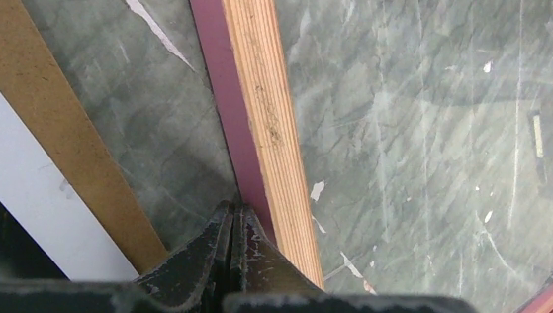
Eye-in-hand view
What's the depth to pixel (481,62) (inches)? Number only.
8.3

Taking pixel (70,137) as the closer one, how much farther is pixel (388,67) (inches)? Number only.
2.6

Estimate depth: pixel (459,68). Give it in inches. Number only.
8.0

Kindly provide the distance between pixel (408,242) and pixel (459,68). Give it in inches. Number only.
3.5

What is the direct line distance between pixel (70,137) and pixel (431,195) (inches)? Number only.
6.9

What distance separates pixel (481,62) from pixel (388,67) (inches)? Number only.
2.5

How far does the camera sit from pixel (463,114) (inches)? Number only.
8.5

